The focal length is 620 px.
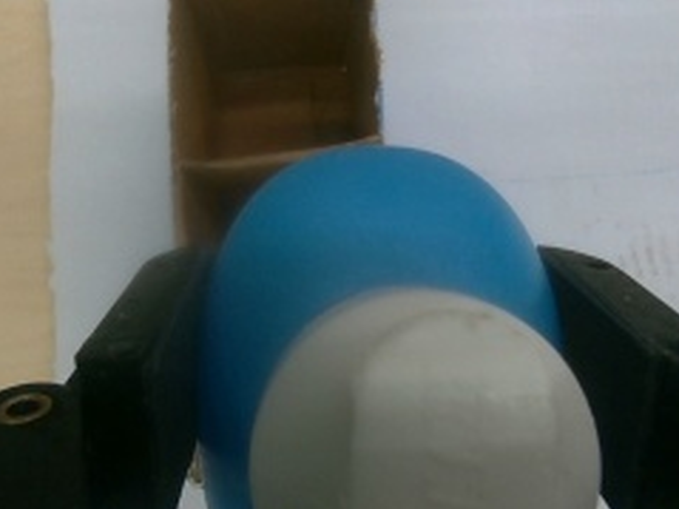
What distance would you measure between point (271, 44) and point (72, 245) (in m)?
0.21

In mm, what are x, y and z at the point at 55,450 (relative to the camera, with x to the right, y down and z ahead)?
(-29, 20, 61)

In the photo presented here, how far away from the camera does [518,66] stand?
460 mm

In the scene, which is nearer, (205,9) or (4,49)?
(205,9)

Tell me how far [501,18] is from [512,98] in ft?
0.20

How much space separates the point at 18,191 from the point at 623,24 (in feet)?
1.56

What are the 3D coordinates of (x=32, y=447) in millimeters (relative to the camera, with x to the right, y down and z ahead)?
(-31, 20, 62)

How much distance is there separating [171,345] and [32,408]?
0.02 metres

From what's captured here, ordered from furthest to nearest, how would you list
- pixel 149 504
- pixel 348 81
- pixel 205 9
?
pixel 348 81
pixel 205 9
pixel 149 504

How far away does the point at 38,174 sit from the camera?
1.518 ft

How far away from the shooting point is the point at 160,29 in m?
0.46

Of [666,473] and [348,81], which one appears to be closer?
[666,473]

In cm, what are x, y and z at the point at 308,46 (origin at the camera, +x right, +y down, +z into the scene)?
(-2.1, -13.9, 41.1)

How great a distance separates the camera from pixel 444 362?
0.06 m

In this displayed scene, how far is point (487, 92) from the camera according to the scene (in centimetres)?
45.8

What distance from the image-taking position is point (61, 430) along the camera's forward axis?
0.211 ft

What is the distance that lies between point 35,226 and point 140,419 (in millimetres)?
445

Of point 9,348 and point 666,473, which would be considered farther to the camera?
point 9,348

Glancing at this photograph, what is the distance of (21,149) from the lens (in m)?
0.46

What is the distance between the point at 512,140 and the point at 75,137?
328 millimetres

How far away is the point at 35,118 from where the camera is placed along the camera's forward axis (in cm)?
46.4

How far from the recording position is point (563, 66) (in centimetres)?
46.1

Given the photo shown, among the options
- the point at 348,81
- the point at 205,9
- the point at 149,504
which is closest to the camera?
the point at 149,504
